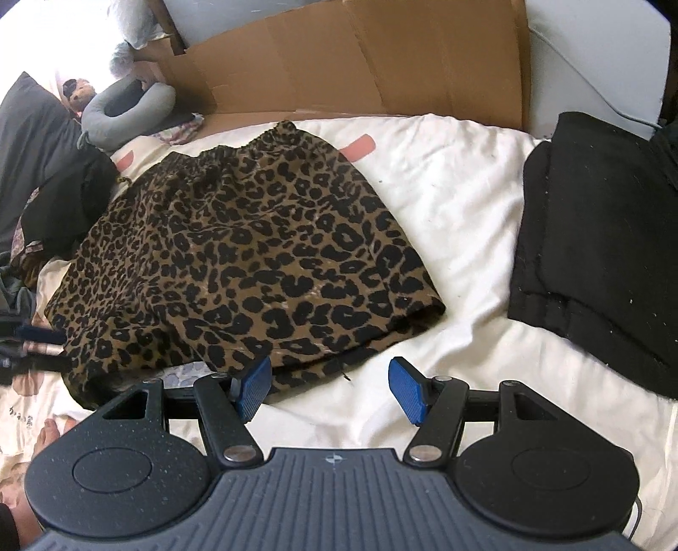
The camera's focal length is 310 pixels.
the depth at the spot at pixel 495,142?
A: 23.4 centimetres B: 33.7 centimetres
B
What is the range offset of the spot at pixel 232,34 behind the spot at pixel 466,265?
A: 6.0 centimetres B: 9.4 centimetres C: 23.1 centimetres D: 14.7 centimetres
C
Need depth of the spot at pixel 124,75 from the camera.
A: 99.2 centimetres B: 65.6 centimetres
B
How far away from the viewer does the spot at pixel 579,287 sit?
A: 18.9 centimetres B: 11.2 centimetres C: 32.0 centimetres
A
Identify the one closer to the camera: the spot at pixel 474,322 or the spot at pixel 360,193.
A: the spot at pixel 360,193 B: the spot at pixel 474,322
B
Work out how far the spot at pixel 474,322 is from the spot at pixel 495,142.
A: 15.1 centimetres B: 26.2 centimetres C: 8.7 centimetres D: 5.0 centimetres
B
